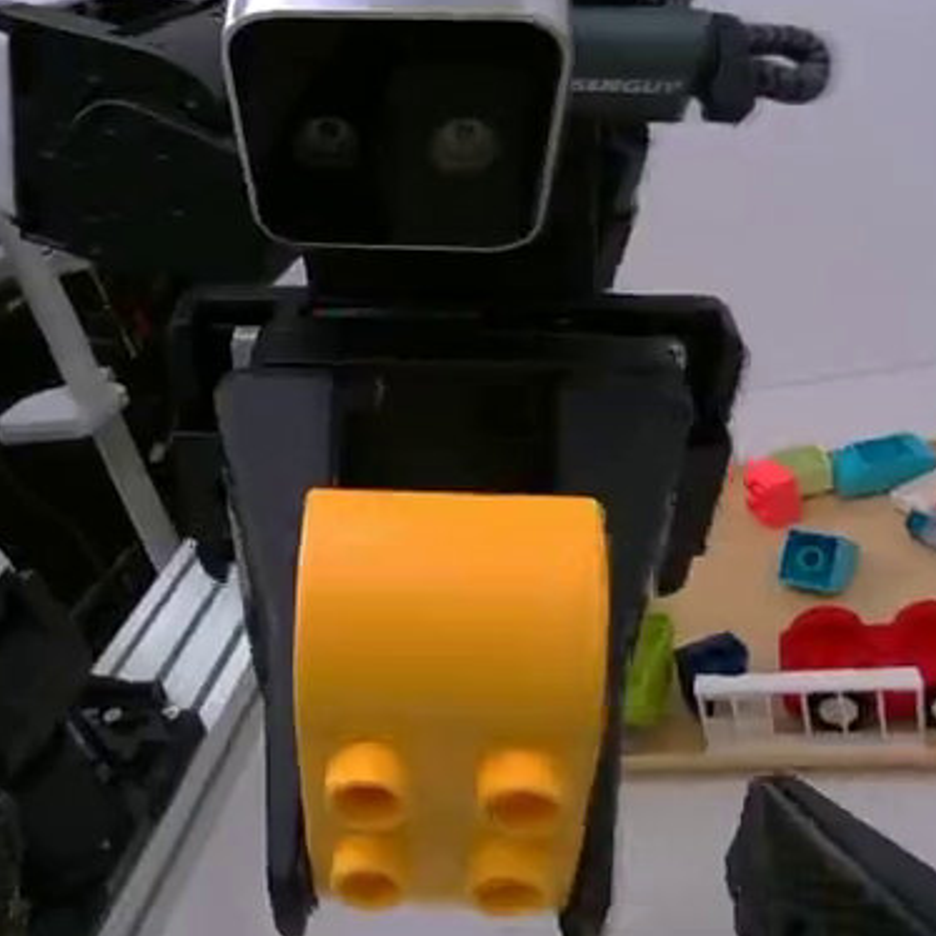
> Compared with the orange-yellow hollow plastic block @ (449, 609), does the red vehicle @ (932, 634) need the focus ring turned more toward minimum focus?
no
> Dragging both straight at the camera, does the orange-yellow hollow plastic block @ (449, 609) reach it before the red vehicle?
yes
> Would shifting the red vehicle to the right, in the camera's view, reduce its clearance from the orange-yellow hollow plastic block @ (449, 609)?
no
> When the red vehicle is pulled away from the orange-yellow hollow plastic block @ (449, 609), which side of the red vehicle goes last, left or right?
left
